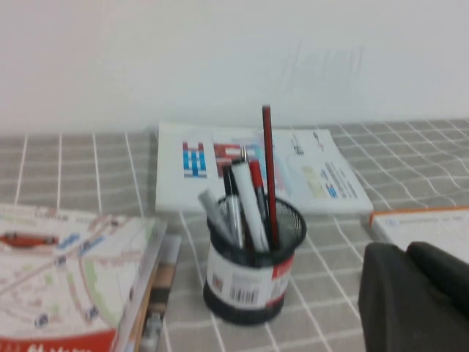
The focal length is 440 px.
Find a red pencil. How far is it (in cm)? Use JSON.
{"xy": [275, 235], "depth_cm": 39.9}
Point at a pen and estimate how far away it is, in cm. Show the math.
Location: (239, 168)
Endpoints: (238, 159), (261, 250)
Span in the image = sqrt((261 - 238)^2 + (250 - 159)^2) = 94 px
Real span: about 8.3 cm
Distance = focal length * real span / span in the image = 440 * 8.3 / 94 = 38.9 cm
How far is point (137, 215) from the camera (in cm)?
53.1
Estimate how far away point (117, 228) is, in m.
0.46
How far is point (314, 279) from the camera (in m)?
0.47
